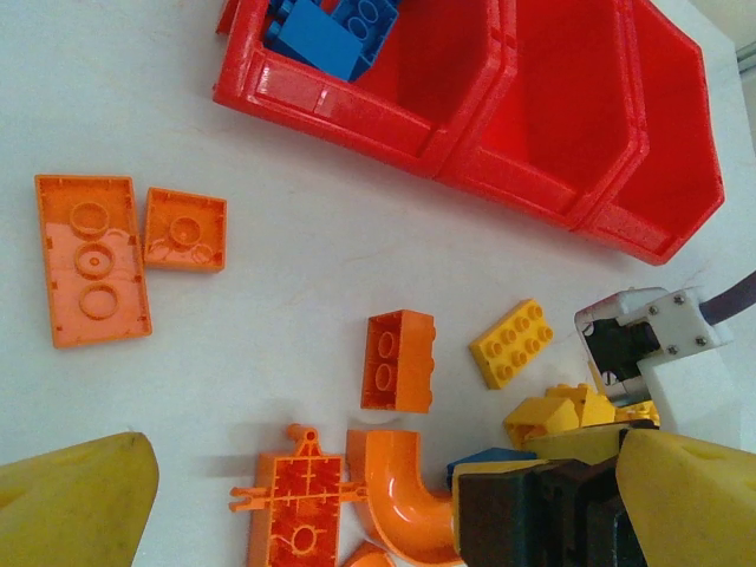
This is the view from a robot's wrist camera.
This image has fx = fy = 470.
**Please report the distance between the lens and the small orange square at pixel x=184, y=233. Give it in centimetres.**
19.8 centimetres or so.

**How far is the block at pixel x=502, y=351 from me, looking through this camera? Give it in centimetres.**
The camera is 28.0 centimetres from the block at pixel x=502, y=351.

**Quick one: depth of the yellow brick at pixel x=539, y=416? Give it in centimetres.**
Close to 27.7 centimetres.

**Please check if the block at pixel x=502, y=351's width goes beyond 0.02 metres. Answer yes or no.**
yes

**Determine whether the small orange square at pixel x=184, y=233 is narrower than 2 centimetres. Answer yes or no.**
no

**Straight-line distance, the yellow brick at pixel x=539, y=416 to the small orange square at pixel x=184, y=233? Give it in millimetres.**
Looks like 220 millimetres.

